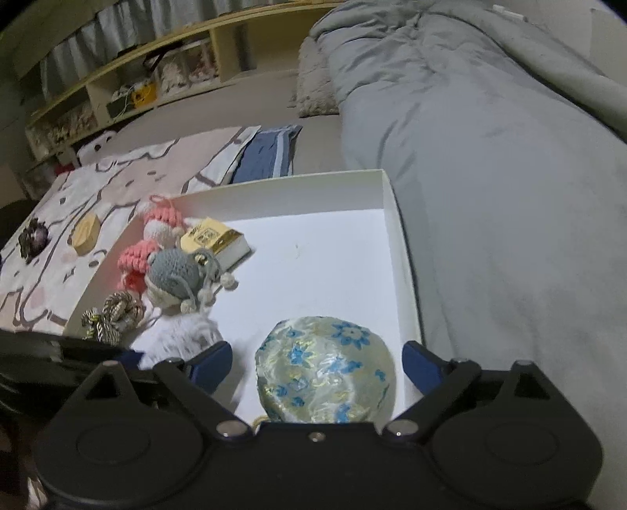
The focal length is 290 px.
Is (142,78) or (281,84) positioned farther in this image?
(142,78)

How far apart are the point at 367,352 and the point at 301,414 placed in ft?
0.196

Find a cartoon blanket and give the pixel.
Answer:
(59,235)

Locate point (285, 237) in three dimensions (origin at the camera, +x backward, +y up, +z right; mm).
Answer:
(-310, 37, -37)

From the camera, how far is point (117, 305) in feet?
0.747

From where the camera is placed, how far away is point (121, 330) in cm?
23.4

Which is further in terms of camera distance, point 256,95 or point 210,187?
point 256,95

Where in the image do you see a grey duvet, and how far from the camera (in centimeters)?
(490, 137), 18.5 centimeters

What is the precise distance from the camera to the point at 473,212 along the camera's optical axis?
0.163 m

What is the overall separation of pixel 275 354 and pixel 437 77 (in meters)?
0.475

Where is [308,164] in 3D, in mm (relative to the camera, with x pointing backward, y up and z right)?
(-469, 182, -20)

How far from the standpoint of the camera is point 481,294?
0.132 m

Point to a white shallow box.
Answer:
[392,219]

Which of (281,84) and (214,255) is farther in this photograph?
(281,84)

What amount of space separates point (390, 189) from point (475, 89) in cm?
17.0

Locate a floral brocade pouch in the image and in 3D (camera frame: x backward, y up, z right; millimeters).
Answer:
[325, 367], at (-175, -59, 3)

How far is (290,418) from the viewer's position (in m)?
0.151

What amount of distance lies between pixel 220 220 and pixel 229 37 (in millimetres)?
1092

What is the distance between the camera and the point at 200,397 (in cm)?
6.5

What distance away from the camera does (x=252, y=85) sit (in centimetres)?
86.7

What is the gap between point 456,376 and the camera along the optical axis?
0.252ft
